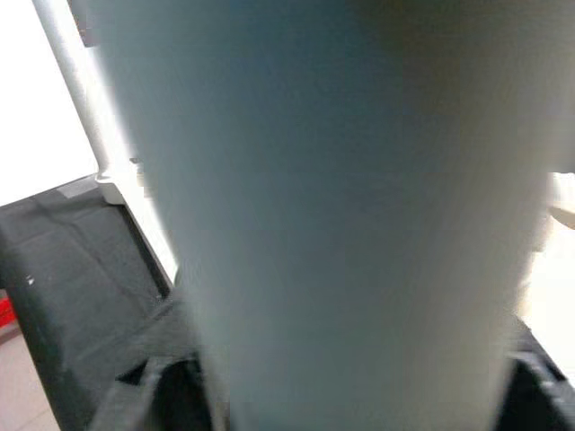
The spot at pixel (309, 341) or the spot at pixel (63, 231): which one is farther away from the camera?
The spot at pixel (63, 231).
From the camera's point of view, is the spot at pixel (351, 76) or the spot at pixel (49, 241) farther away?
The spot at pixel (49, 241).
distance from the spot at pixel (55, 233) to the spot at pixel (233, 240)? Round it.
Around 44 centimetres.
So how far away from us is the spot at pixel (233, 240) in this picture? Round it.
Around 5 centimetres.
please estimate depth for the spot at pixel (173, 97)
Round it.
Around 5 centimetres.
